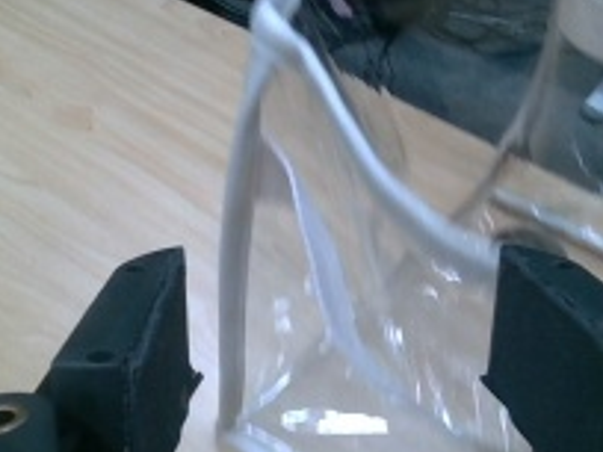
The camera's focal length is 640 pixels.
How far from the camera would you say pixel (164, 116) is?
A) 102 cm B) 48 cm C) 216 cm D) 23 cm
B
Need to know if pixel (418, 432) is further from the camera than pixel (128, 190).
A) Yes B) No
B
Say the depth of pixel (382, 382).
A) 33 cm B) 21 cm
A
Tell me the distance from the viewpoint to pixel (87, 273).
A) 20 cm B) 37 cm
B
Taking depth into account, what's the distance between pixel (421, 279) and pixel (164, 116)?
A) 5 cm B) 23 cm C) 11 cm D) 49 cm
B
